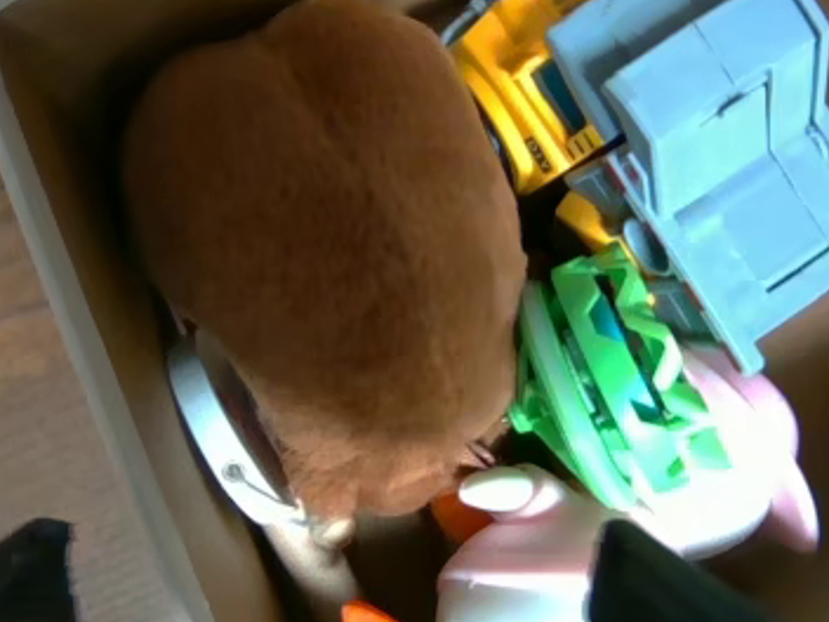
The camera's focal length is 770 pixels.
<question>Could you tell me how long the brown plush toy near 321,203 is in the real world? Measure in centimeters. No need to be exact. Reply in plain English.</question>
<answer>Physically, the brown plush toy near 321,203 is about 10 cm in length.</answer>
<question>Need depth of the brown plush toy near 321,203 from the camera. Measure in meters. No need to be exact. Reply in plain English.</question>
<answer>The brown plush toy near 321,203 appears at a camera distance of 0.13 m.</answer>
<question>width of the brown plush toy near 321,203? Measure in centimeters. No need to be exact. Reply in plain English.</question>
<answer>Edge to edge, the brown plush toy near 321,203 spans 6 cm.</answer>
